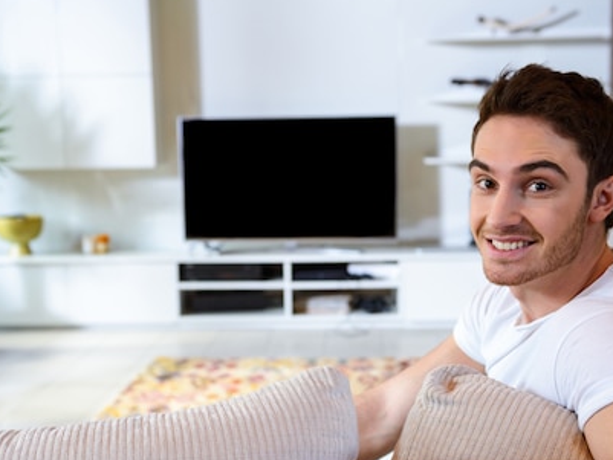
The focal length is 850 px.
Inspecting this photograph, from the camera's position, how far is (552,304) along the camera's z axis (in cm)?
127

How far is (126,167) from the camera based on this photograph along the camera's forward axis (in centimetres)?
526

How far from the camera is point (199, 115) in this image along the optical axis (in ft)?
17.8

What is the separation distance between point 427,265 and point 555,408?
3983mm

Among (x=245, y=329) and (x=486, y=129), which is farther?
(x=245, y=329)

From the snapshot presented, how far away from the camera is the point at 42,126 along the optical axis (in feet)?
17.1

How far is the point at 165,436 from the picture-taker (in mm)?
960

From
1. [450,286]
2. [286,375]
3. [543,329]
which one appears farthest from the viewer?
[450,286]

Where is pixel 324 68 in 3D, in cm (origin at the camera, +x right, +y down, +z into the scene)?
(11, -101, 536)

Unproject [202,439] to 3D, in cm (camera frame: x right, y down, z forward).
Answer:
(-12, 24, 96)

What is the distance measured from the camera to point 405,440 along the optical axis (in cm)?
110

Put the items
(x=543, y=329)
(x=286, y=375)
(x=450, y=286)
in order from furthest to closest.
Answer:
(x=450, y=286) > (x=286, y=375) > (x=543, y=329)

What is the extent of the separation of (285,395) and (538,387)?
1.31 ft

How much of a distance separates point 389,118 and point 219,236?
1249 millimetres

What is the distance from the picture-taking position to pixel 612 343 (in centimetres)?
108

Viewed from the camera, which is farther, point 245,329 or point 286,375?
point 245,329

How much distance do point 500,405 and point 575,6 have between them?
4.62 meters

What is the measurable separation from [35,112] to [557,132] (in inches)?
178

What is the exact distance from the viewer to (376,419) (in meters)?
1.47

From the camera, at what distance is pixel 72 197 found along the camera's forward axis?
553 cm

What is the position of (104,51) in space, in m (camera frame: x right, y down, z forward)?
(-1.21, -1.07, 5.14)

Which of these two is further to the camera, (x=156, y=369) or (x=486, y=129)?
(x=156, y=369)

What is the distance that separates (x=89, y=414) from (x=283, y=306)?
76.6 inches
